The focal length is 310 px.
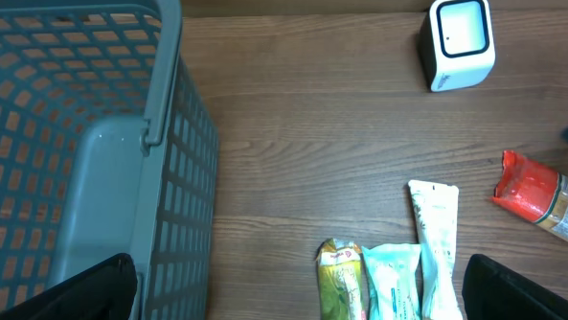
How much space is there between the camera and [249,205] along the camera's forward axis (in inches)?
19.38

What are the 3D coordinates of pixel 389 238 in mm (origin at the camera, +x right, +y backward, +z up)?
(157, -457, -116)

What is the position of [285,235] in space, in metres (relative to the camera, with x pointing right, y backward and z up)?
(0.003, -0.474, -0.115)

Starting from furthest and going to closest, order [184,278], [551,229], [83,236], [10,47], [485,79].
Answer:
[485,79], [83,236], [551,229], [10,47], [184,278]

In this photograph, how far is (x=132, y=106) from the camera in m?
0.50

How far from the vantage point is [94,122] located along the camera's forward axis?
513mm

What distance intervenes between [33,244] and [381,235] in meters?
0.48

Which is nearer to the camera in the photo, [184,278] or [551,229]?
[184,278]

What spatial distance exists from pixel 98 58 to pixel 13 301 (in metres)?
0.32

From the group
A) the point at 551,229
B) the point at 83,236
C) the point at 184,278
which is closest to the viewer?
the point at 184,278

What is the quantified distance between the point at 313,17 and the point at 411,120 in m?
0.27

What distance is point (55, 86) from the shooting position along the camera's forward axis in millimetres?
432

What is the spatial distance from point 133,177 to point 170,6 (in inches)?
12.48

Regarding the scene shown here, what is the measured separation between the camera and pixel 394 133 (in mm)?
502

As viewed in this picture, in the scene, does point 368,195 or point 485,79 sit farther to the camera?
point 485,79

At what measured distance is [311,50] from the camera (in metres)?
0.56

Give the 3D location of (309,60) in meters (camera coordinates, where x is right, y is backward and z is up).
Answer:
(0.046, -0.556, 0.177)

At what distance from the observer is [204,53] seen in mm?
582

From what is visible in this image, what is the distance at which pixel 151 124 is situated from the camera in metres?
0.23

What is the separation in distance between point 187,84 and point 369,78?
1.075 feet

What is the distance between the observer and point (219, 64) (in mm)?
572

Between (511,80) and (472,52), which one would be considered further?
(511,80)

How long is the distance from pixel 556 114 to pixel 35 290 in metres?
0.82
